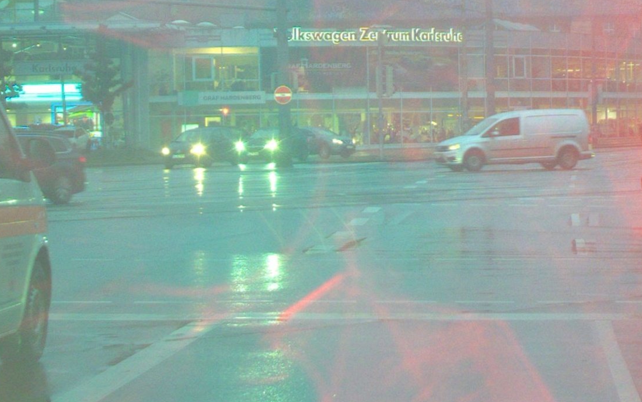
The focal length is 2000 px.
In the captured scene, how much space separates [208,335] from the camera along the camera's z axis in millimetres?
14706

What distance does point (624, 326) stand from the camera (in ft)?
38.7

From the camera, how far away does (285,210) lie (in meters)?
67.6

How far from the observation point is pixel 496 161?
195 feet

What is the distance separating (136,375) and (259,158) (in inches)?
2178

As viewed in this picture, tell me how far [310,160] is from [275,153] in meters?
1.20

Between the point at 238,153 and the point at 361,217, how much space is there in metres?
4.67

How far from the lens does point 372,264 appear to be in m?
67.7

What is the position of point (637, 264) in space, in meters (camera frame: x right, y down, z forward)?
(1.88, 0.38, 11.84)

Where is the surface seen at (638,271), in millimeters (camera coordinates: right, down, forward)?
(1882, 418, 11814)

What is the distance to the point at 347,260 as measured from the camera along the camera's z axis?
6756 centimetres

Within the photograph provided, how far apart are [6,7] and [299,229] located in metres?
48.2

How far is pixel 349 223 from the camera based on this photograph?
67755 mm

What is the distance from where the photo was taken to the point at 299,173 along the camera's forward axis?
67620mm

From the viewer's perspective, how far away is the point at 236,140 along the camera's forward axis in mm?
67568

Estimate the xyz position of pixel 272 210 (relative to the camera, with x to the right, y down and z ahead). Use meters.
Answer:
(-1.64, 0.30, 67.89)

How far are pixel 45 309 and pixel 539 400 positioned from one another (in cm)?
320
